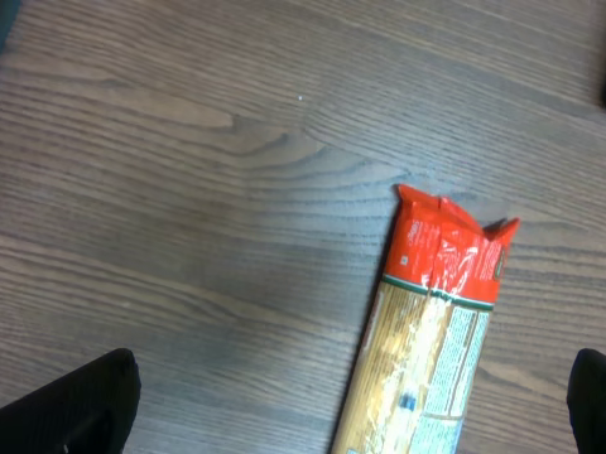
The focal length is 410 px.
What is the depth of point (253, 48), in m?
0.29
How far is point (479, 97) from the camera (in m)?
0.31
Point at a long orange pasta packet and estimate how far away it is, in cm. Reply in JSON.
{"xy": [445, 264], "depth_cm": 27.4}
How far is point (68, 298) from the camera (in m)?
0.28
